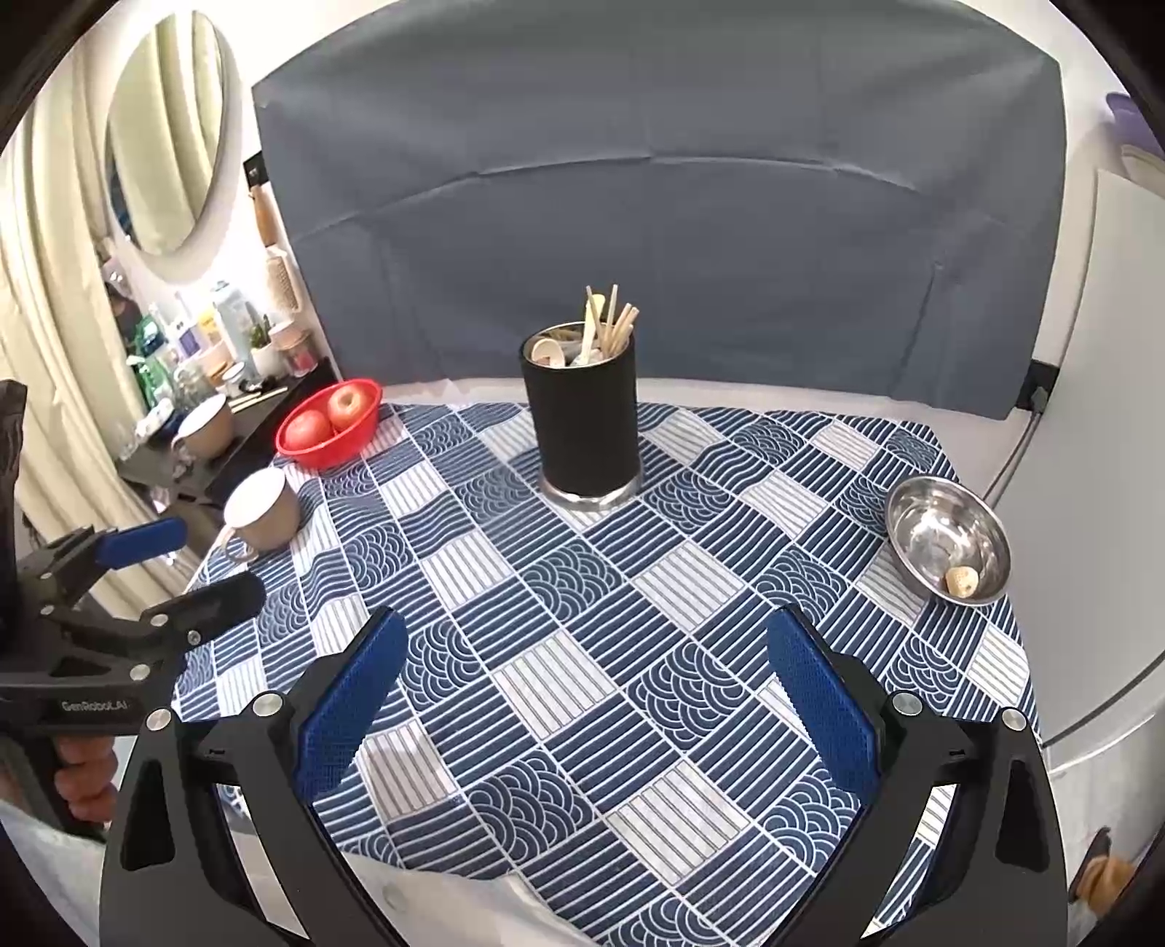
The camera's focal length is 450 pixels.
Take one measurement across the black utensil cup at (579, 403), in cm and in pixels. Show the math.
Actual size ≈ 18.9 cm
Edge pixels: (575, 323), (585, 509)
Apparent size = √((585 - 575)² + (509 - 323)²) = 186 px
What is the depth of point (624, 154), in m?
0.398
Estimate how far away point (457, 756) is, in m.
0.288
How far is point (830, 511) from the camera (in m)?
0.414
